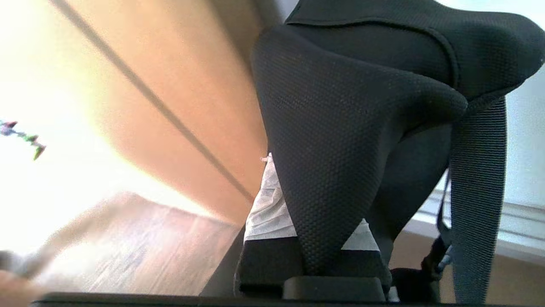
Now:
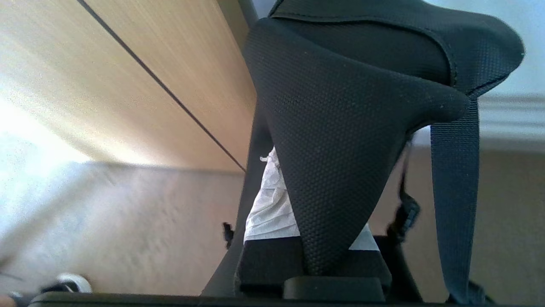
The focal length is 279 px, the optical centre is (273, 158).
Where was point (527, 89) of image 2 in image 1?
out of view
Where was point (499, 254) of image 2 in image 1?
out of view
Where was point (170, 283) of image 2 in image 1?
out of view
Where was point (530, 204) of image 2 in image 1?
out of view
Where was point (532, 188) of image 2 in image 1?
out of view
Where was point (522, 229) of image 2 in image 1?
out of view
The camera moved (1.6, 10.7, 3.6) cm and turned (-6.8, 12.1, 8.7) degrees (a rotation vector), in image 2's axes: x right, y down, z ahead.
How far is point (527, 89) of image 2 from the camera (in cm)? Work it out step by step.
Same point in image 1: out of view, so can't triangulate
Estimated depth: about 63.2 cm
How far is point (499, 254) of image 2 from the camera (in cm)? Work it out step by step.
Same point in image 1: out of view, so can't triangulate
Estimated depth: about 58.6 cm
